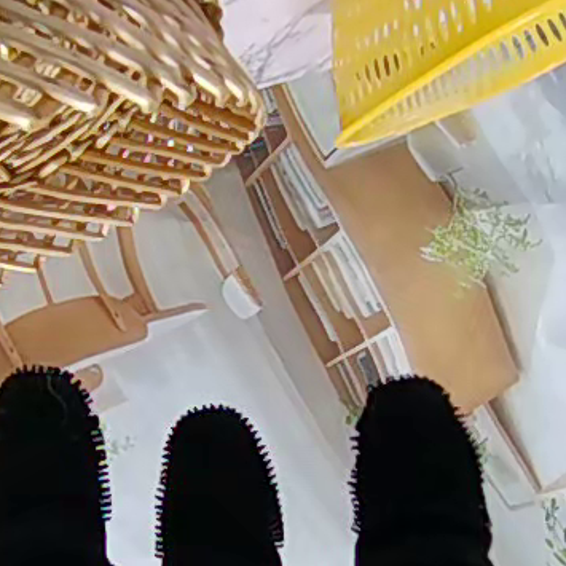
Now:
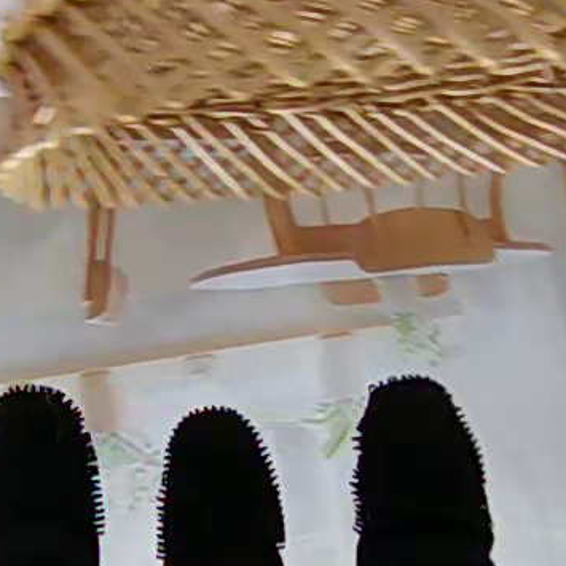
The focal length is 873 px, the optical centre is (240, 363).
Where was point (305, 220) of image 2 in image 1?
out of view
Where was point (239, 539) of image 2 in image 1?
on the gripper
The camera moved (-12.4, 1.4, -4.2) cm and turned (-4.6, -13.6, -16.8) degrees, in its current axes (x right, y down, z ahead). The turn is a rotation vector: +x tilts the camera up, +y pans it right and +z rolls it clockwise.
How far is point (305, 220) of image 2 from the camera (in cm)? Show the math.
Same point in image 1: out of view, so can't triangulate
Depth by eye ≈ 76.1 cm
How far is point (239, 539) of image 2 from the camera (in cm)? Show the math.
Same point in image 1: it moves with the camera, so can't triangulate
Depth by eye ≈ 12.0 cm
